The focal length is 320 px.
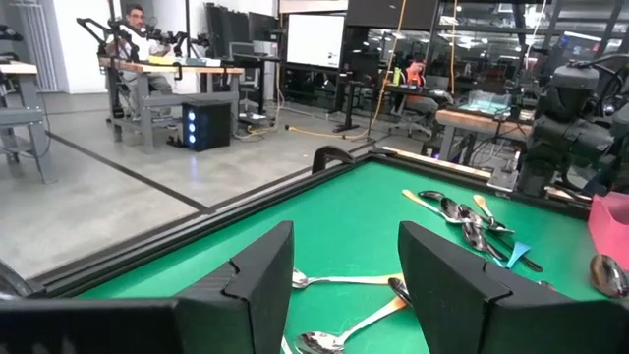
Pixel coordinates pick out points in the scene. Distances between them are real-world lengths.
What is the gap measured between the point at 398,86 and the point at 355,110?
132.6cm

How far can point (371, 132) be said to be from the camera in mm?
4596

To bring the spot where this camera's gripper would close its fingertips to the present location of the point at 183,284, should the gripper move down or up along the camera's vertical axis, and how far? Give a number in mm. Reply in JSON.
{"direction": "down", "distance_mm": 90}

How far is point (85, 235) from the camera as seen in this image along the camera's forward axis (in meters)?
1.766

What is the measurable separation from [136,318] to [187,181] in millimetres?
2729

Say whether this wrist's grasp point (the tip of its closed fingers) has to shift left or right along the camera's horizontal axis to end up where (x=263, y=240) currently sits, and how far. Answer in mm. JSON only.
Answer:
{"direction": "left", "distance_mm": 25}

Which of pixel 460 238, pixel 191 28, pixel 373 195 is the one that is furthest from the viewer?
pixel 191 28

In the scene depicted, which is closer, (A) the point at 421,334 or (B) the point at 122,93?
(A) the point at 421,334

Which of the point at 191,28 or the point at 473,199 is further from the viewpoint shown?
the point at 191,28

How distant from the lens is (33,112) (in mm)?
2093

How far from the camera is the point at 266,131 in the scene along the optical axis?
424.4 centimetres

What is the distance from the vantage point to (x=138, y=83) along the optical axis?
2864 millimetres

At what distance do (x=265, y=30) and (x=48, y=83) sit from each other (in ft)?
11.387

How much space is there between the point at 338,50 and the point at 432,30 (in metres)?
1.497

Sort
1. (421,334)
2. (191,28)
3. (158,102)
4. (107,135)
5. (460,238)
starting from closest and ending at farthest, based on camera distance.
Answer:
(421,334) → (460,238) → (158,102) → (107,135) → (191,28)

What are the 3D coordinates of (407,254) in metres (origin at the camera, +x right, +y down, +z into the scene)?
(0.028, 0.023, 0.098)

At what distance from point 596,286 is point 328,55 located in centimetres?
538.0

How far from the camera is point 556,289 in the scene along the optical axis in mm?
383

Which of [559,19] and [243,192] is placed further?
[559,19]

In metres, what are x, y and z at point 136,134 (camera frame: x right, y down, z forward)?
(-2.019, -0.511, 3.515)

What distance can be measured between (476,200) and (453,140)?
1523 millimetres

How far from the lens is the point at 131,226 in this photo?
1892mm

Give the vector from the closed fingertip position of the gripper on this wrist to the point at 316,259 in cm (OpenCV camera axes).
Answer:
(-1.1, 8.0, 29.0)

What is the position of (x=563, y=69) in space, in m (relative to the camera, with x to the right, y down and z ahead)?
(0.414, -0.186, 0.530)

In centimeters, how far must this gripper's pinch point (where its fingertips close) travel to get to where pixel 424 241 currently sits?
2.9

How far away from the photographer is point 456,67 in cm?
433.9

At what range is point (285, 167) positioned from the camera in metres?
3.064
